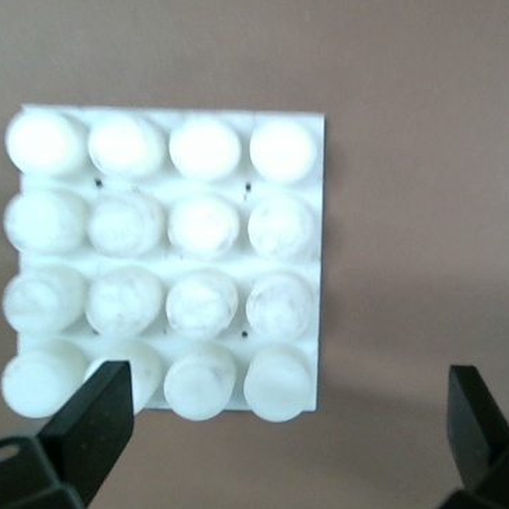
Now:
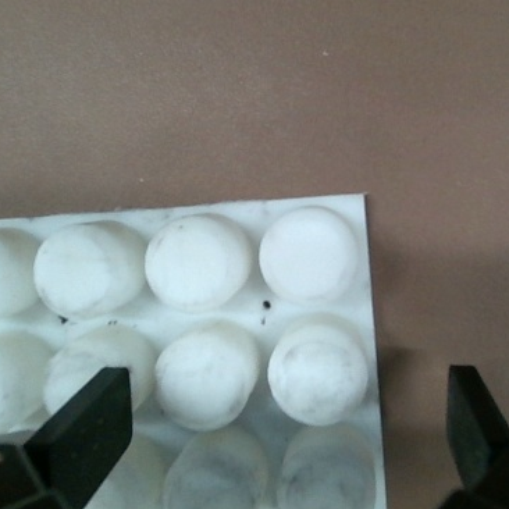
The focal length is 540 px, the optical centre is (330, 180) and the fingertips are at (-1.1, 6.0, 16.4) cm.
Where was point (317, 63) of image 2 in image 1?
[303, 22]
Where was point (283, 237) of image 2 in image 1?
[265, 138]
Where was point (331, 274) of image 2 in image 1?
[297, 165]
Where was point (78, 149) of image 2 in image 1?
[119, 64]
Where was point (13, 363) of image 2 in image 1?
[67, 204]
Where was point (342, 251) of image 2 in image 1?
[305, 152]
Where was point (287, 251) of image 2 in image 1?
[268, 146]
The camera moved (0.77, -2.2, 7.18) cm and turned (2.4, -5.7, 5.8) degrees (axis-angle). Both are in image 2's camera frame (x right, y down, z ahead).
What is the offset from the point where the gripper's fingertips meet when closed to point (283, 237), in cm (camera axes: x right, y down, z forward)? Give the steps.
Same point in image 1: (265, 138)
Lens distortion: small
Corrected for the turn = (265, 138) rotated by (-2.4, 5.7, -5.8) degrees = (316, 165)
Shift in y = 165 - 237 = -72 px
Pixels from centre = 165 - 180 = -15 px
Depth = (focal length · move down - pixels from centre · move ahead) / shift = (540 · (-2.2) - (-15) · 7.18) / (-72) = (-1188 - (-107.7)) / (-72) = -1080.3 / (-72) = 15.0 cm
Right of the camera = (x - centre x) · depth / focal length = (283 - 330) · 15.0 / 540 = -1.3 cm
Down from the camera = (y - centre y) · depth / focal length = (237 - 180) · 15.0 / 540 = 1.6 cm
From the fingertips = (right, down, depth) - fingertips = (-1.3, 1.6, 15.0) - (-1.1, 6.0, 16.4) = (-0.2, -4.4, -1.4) cm
Would the fingertips close on that exact spot? no
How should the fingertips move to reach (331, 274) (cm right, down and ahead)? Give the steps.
Same point in image 1: (297, 165)
Lens distortion: small
Corrected for the turn = (297, 165) rotated by (-2.4, 5.7, -5.8) degrees = (350, 188)
Shift in y = 188 - 274 = -86 px
Pixels from centre = 188 - 180 = 8 px
Depth = (focal length · move down - pixels from centre · move ahead) / shift = (540 · (-2.2) - 8 · 7.18) / (-86) = (-1188 - 57.44) / (-86) = -1245.44 / (-86) = 14.5 cm
Right of the camera = (x - centre x) · depth / focal length = (331 - 330) · 14.5 / 540 = 0.0 cm
Down from the camera = (y - centre y) · depth / focal length = (274 - 180) · 14.5 / 540 = 2.5 cm
From the fingertips = (right, down, depth) - fingertips = (0.0, 2.5, 14.5) - (-1.1, 6.0, 16.4) = (1.1, -3.5, -1.9) cm
Would the fingertips close on that exact spot? no
